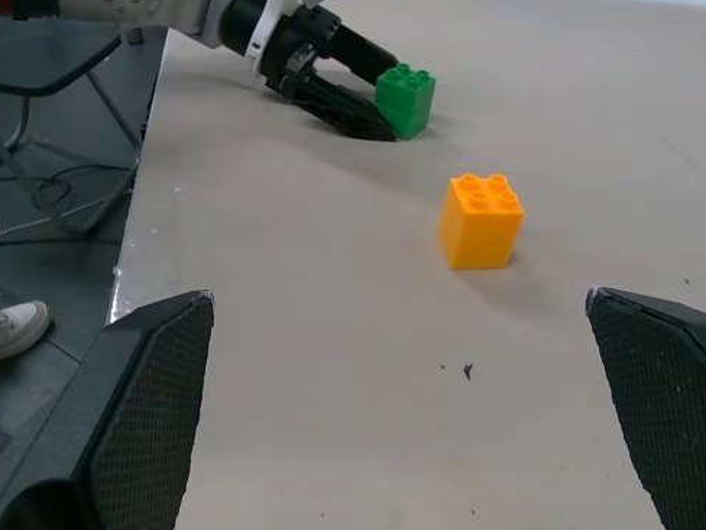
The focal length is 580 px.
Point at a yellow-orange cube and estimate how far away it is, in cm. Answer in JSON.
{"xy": [485, 213], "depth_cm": 27.3}
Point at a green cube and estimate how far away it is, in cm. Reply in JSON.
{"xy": [404, 94], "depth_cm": 37.8}
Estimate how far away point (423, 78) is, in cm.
38.4
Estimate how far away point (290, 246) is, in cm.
29.4
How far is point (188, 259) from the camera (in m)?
0.281
